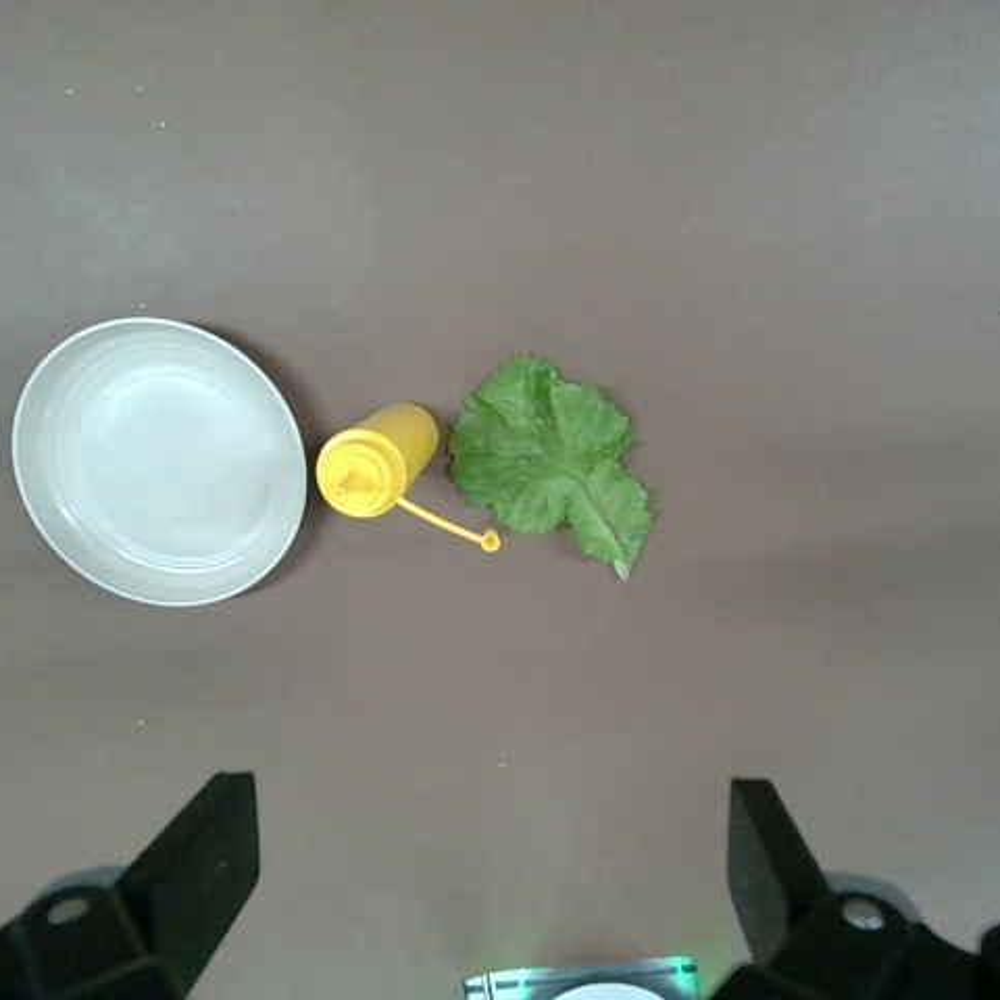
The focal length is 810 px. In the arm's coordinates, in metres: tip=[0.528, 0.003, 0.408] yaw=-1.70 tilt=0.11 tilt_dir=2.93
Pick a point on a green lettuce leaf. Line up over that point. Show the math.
Green lettuce leaf: at (536, 442)
Where the gripper would land: (536, 462)
Gap right in the picture ≈ 0.000 m
Gap up in the picture ≈ 0.014 m
Picture right, in the arm's axes = (cos(yaw), sin(yaw)) = (cos(-1.70), sin(-1.70)) = (-0.129, -0.992)
Picture up, in the arm's axes = (-sin(yaw), cos(yaw)) = (0.992, -0.129)
Move = gap right × picture right + gap up × picture up = 0.000 × (-0.129, -0.992) + 0.014 × (0.992, -0.129) = (0.014, -0.002) m
New position = tip + move = (0.528, 0.003) + (0.014, -0.002) = (0.542, 0.001) m
Length of the move = √(0.014² + (-0.002)²) = 0.014 m
Lined up already (within 0.02 m)? 0.014 < 0.02, so yes
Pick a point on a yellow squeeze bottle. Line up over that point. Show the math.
Yellow squeeze bottle: at (373, 459)
Where the gripper would land: (536, 462)
Gap right in the picture ≈ -0.080 m
Gap up in the picture ≈ 0.026 m
Picture right, in the arm's axes = (cos(yaw), sin(yaw)) = (cos(-1.70), sin(-1.70)) = (-0.129, -0.992)
Picture up, in the arm's axes = (-sin(yaw), cos(yaw)) = (0.992, -0.129)
Move = gap right × picture right + gap up × picture up = -0.080 × (-0.129, -0.992) + 0.026 × (0.992, -0.129) = (0.036, 0.076) m
New position = tip + move = (0.528, 0.003) + (0.036, 0.076) = (0.564, 0.079) m
Length of the move = √(0.036² + 0.076²) = 0.084 m
Lined up already (within 0.02 m)? 0.084 ≥ 0.02, so no
